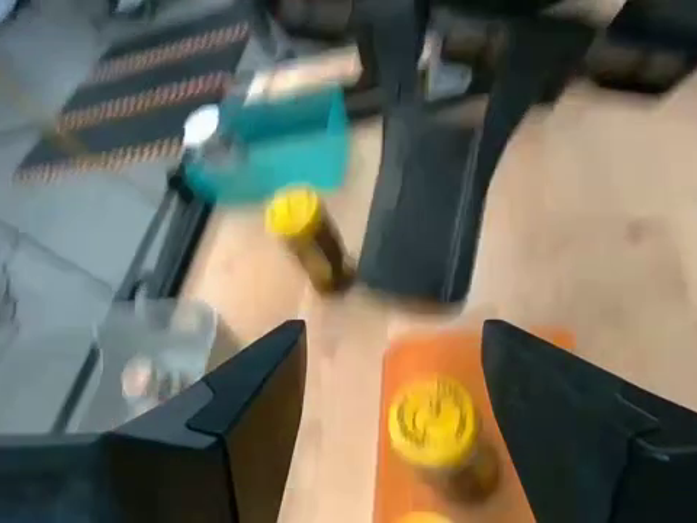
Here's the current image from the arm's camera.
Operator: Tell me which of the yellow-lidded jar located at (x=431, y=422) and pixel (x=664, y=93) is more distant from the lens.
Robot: Depth comparison of the yellow-lidded jar located at (x=431, y=422) and pixel (x=664, y=93): the farther is the yellow-lidded jar located at (x=431, y=422).
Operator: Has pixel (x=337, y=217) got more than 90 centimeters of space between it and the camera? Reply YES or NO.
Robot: NO.
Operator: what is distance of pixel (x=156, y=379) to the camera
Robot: The z-distance from the camera to pixel (x=156, y=379) is 40.6 centimeters.
